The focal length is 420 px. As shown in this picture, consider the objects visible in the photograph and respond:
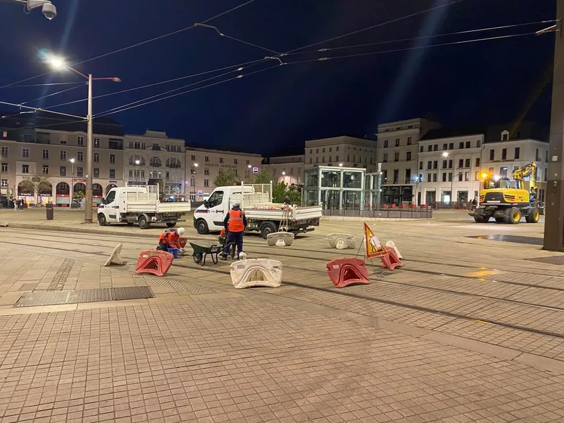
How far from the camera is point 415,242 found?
17.8 meters

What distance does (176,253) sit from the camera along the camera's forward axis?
12273 millimetres

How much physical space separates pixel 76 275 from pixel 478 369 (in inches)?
333

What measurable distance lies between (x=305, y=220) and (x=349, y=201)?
23.0 metres

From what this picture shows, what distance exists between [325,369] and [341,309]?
2537 mm

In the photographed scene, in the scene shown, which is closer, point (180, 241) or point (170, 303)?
point (170, 303)

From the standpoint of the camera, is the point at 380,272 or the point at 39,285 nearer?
the point at 39,285

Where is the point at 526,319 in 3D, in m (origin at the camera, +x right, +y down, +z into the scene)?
(3.85, 1.69, 6.52)

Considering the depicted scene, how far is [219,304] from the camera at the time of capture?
7.16 metres

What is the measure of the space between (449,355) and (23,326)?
18.8ft

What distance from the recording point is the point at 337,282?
28.3 feet

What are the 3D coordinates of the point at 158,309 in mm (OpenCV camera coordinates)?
(-2009, 1597, 6738)

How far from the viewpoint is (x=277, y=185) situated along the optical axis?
125ft

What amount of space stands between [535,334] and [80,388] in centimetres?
580

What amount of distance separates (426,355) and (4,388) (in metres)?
4.52

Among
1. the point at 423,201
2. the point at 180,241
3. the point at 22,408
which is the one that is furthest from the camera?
the point at 423,201

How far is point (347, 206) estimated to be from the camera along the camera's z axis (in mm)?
39906

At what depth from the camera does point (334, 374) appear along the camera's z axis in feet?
14.5

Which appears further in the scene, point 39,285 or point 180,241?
point 180,241

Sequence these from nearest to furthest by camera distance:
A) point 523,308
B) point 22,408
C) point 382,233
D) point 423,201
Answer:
point 22,408
point 523,308
point 382,233
point 423,201

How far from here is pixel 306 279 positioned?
370 inches

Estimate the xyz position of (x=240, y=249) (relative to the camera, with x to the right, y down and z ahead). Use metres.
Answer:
(-1.16, 1.07, 11.69)

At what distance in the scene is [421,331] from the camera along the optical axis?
19.4ft
